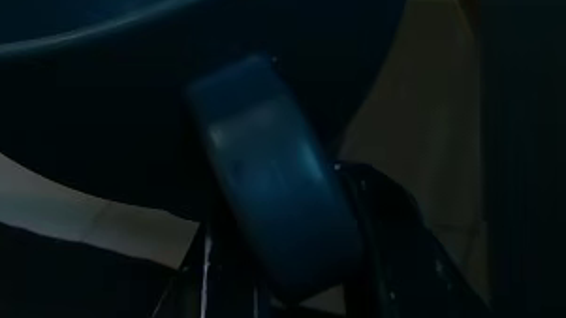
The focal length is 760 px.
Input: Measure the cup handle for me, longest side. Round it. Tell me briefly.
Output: around 3 centimeters
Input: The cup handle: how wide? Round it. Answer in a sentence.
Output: I'd estimate 1 centimeter.
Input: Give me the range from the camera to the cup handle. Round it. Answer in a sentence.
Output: That's 8 centimeters.
